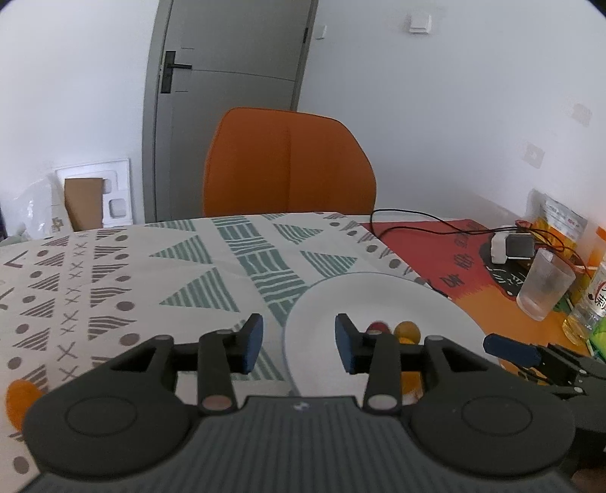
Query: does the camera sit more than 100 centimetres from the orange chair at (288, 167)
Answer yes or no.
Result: No.
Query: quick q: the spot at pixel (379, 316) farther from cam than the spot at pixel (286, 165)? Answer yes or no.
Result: No.
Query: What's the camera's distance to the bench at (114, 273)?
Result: 27.1 centimetres.
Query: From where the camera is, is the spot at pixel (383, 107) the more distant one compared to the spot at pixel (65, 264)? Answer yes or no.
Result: Yes.
